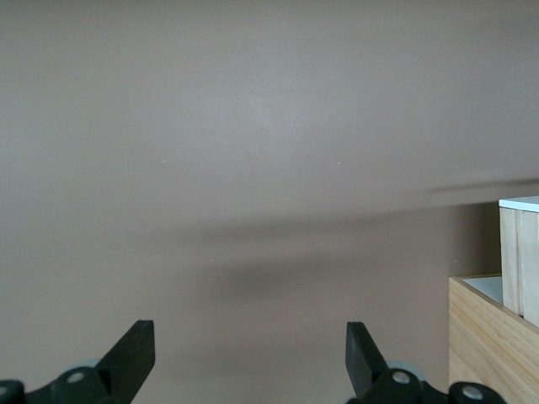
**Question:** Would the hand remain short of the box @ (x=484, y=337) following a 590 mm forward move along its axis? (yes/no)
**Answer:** No.

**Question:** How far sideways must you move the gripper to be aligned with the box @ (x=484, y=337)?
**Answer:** 0.311 m to the right.

